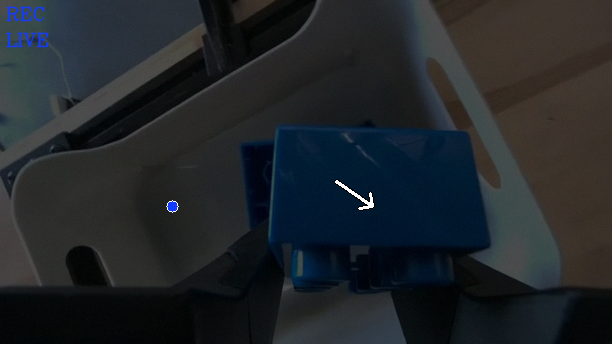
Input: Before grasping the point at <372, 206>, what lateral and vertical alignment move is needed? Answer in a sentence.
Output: Aligning the claw with the point at <372, 206> in the gripper frame takes 3 mm right and 29 mm up.
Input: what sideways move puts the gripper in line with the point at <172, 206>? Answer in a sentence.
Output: The arm's lateral step to align the jaws with the point at <172, 206> is 104 mm left.
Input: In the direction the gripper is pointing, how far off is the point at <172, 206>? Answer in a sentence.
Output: The remaining forward travel before the fingers are even with the point at <172, 206> is 96 mm.
